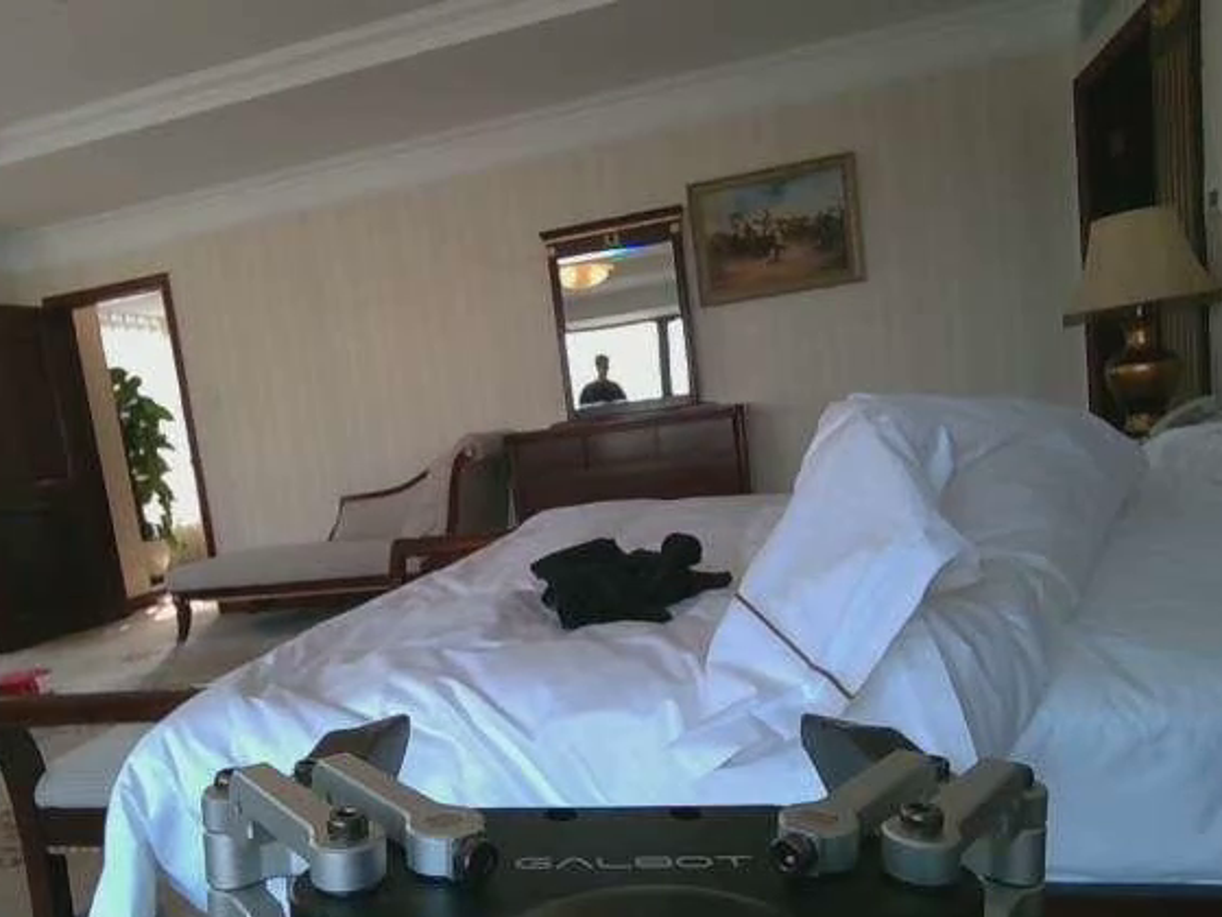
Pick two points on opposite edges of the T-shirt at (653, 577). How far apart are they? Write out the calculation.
Physical size ≈ 29.9 cm
Edges: (543, 586), (730, 572)
Size in the image = √((730 − 543)² + (586 − 572)²) = 188 px
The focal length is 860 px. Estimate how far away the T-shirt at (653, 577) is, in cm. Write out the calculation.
Depth = focal length × physical size ÷ size in the image = 860 × 29.9 ÷ 188 = 136.8 cm
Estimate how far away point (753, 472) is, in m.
4.385
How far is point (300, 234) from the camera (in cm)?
479.0
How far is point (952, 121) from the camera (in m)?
3.906
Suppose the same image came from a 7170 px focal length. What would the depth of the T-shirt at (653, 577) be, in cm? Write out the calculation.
Depth = focal length × physical size ÷ size in the image = 7170 × 29.9 ÷ 188 = 1140.3 cm
